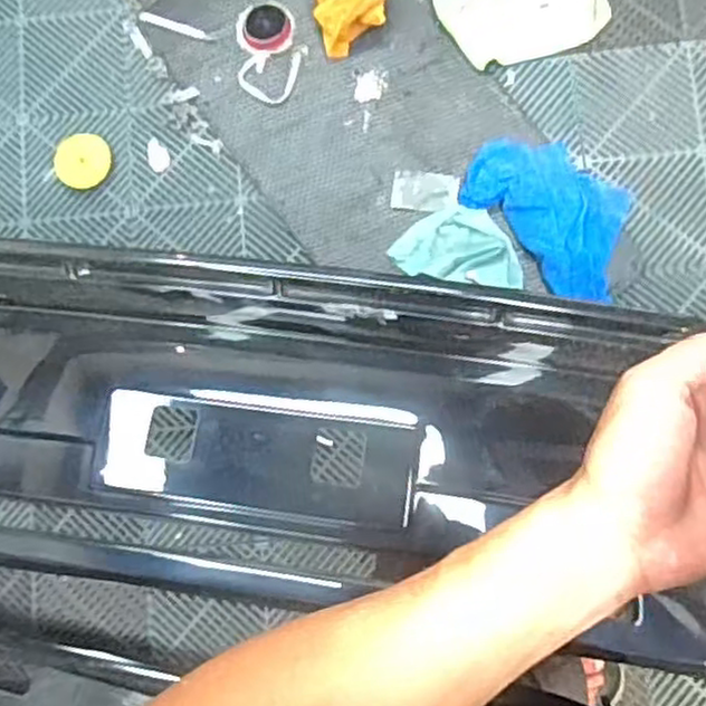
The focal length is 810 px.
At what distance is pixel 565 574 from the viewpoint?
33.8 cm

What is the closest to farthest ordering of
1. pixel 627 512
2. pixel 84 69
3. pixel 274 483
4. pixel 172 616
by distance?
pixel 627 512 → pixel 274 483 → pixel 172 616 → pixel 84 69

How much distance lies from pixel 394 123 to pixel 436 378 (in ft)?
2.163

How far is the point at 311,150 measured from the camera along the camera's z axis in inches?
54.81

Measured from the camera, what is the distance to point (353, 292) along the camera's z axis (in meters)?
0.887

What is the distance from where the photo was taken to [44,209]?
4.551ft

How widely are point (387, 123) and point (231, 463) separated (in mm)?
763

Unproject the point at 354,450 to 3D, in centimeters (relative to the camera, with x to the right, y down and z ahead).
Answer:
(0.1, 10.3, 84.5)

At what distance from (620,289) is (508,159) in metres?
0.275

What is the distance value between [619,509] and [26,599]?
46.86 inches

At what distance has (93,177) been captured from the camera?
1.391m

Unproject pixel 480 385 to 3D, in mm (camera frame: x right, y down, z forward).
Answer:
(139, 37, 886)

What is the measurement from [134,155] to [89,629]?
80.6 cm

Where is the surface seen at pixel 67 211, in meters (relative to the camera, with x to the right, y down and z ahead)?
(-0.496, -0.244, 1.384)

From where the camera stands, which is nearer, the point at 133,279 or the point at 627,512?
the point at 627,512

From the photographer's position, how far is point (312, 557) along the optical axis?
37.02 inches

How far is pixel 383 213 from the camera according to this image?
1369 mm

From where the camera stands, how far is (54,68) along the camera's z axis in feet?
4.680

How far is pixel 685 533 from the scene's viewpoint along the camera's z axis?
349 millimetres

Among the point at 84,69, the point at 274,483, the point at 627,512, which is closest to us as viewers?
the point at 627,512

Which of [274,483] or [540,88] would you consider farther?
[540,88]

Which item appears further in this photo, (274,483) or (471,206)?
(471,206)

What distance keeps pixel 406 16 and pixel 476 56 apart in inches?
5.53
